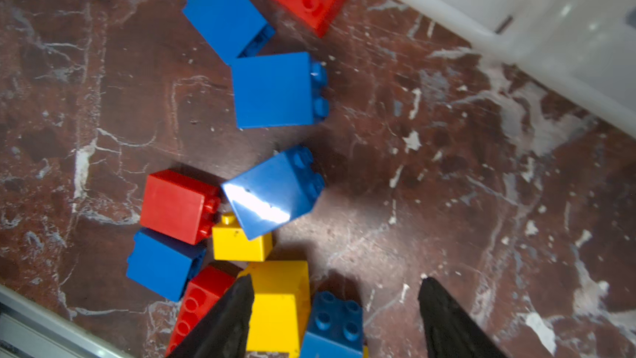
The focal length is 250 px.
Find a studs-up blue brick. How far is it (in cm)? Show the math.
Location: (333, 325)
Opposite edges: (307, 328), (362, 328)
Apparent size = 362 − 307 = 55 px
Actual size ≈ 3.1 cm
Depth = focal length × actual size ÷ apparent size = 250 × 3.1 ÷ 55 = 14.1 cm
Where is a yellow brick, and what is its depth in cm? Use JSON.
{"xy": [279, 305], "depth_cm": 13.3}
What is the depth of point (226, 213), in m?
0.159
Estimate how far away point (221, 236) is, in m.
0.150
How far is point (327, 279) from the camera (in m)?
0.162
